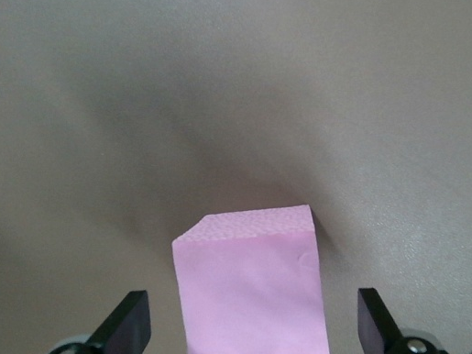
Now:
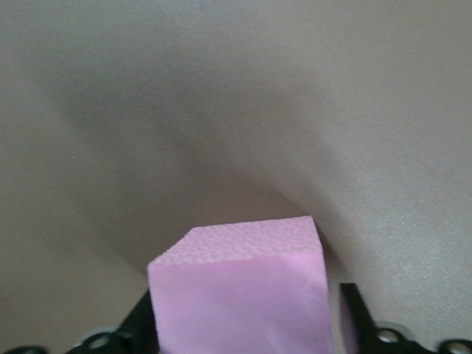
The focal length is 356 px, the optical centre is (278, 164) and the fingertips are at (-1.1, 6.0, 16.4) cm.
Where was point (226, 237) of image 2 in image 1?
[235, 222]
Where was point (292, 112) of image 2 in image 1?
[292, 114]
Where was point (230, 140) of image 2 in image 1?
[237, 139]
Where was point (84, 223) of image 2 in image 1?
[111, 210]
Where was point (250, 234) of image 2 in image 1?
[256, 219]
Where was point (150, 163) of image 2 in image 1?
[168, 159]
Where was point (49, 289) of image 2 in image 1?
[81, 266]
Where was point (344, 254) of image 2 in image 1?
[337, 238]
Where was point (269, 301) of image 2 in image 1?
[271, 271]
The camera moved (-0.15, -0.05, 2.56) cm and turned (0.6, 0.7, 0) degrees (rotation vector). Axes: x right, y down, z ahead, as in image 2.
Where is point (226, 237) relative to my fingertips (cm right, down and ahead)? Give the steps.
In image 1: (235, 222)
Lens distortion: small, but there's too little parallax to triangulate reliably
Depth by eye ≈ 14.8 cm
Right of the camera = (x - centre x) × depth / focal length = (226 - 278) × 14.8 / 356 = -2.2 cm
Down from the camera = (y - centre y) × depth / focal length = (237 - 164) × 14.8 / 356 = 3.0 cm
Offset = (right, down, depth) - fingertips = (-2.2, 3.0, 14.8) - (-1.1, 6.0, 16.4) = (-1.1, -3.0, -1.6) cm
Between the fingers? no
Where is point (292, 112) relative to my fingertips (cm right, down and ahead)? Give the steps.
In image 1: (292, 114)
Lens distortion: small
Without the rotation = (292, 114) rotated by (-0.6, -0.7, 0) degrees = (288, 118)
Parallax in y = 118 - 112 = 6 px, too small to triangulate
Depth by eye ≈ 17.4 cm
Right of the camera = (x - centre x) × depth / focal length = (292 - 278) × 17.4 / 356 = 0.7 cm
Down from the camera = (y - centre y) × depth / focal length = (112 - 164) × 17.4 / 356 = -2.5 cm
Offset = (right, down, depth) - fingertips = (0.7, -2.5, 17.4) - (-1.1, 6.0, 16.4) = (1.8, -8.5, 1.0) cm
Between the fingers? no
